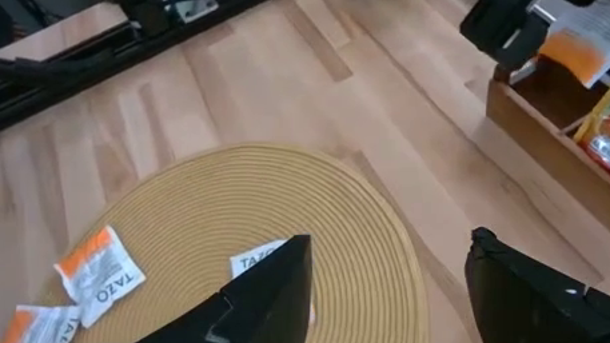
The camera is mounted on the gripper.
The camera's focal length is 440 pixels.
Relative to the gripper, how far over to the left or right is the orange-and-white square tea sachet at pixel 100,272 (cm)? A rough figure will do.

left 25 cm

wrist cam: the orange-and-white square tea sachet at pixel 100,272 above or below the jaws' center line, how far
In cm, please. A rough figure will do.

down 17 cm

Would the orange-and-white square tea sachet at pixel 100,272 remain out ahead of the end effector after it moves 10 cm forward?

yes

